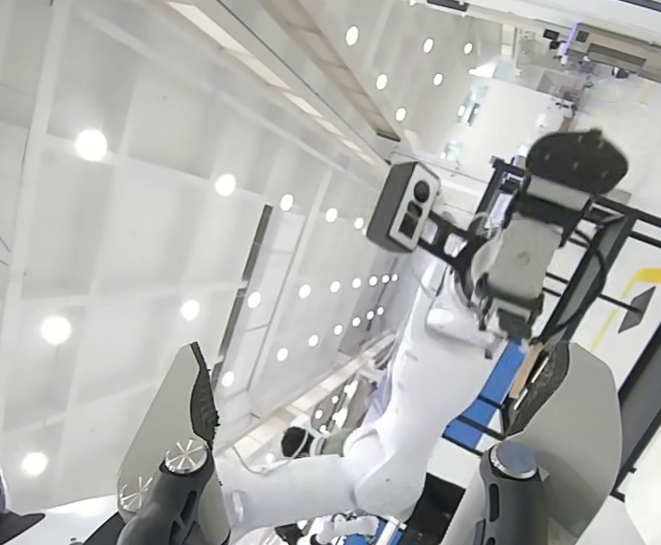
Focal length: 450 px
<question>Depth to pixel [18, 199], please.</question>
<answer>2.91 m</answer>
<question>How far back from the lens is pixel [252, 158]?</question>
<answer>4.74 m</answer>
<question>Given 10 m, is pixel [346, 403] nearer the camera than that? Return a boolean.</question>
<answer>True</answer>
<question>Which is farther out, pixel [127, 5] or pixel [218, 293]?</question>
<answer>Pixel [218, 293]</answer>
